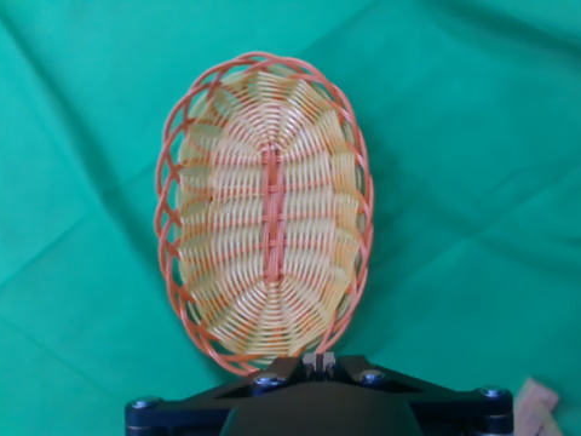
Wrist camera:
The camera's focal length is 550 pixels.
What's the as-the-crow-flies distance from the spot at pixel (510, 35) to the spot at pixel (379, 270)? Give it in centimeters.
18.7 centimeters
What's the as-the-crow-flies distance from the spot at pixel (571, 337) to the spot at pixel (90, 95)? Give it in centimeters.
39.6 centimeters
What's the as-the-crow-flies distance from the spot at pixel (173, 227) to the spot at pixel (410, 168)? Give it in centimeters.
17.5 centimeters
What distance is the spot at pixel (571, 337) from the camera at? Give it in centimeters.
38.4 centimeters
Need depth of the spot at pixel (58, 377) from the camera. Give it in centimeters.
44.7 centimeters
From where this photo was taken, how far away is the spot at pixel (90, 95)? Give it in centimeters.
42.2 centimeters
